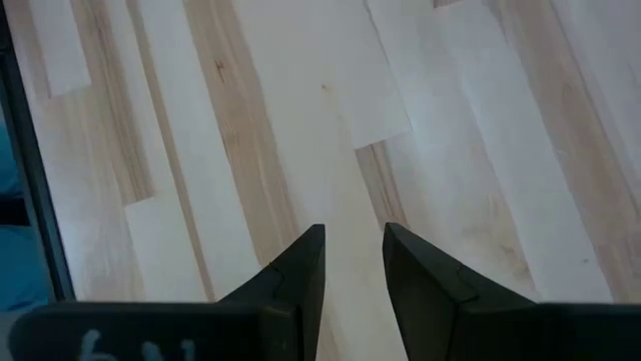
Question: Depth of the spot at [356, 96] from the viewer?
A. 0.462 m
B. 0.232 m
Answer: B

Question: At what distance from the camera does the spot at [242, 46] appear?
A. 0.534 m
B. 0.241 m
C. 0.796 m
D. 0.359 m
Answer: B

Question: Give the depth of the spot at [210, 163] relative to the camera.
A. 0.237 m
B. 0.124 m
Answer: A

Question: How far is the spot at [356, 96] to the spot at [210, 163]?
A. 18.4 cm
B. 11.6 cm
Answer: B

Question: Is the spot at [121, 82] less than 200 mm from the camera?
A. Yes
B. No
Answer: B

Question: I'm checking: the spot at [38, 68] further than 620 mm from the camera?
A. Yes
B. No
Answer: B

